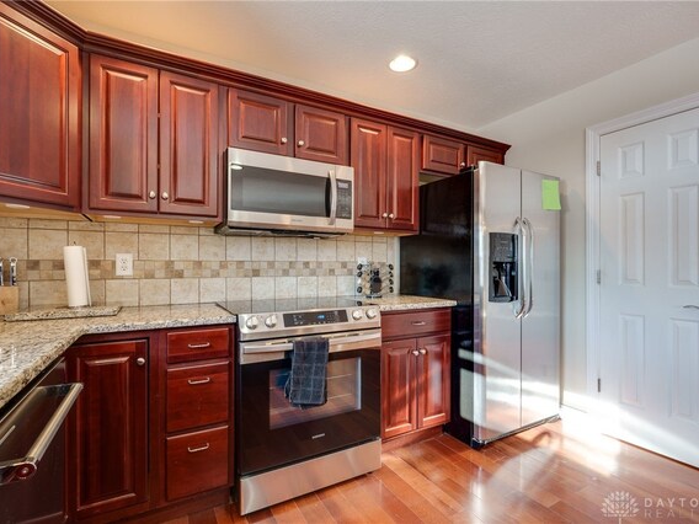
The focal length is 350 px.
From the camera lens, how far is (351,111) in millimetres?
2379

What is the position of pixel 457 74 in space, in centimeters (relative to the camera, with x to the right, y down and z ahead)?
(75, -132, 250)

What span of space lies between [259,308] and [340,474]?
39.5 inches

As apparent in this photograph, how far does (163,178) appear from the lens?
1840 millimetres

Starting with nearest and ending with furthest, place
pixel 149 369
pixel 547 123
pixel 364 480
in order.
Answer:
pixel 149 369, pixel 364 480, pixel 547 123

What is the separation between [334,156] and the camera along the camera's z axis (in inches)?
91.4

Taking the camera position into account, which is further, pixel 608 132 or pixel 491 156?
pixel 491 156

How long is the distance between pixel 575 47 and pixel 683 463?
258 cm

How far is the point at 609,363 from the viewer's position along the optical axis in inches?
98.4

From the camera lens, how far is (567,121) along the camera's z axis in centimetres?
276

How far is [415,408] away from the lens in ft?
7.58

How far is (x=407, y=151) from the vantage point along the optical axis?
2638 millimetres

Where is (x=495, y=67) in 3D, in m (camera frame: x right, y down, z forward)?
(0.98, -1.32, 2.41)

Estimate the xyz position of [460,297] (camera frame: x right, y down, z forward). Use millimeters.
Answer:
(749, 237, 2400)

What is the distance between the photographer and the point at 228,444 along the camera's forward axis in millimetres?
1697

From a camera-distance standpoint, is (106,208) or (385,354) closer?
(106,208)

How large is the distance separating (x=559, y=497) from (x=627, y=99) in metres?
2.52

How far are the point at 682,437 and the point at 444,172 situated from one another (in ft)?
7.37

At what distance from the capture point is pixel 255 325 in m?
1.69

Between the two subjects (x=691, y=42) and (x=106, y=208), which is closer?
(x=106, y=208)

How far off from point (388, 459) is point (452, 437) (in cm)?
54

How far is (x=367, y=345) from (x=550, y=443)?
1482 mm

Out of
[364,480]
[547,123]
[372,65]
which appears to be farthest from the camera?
[547,123]
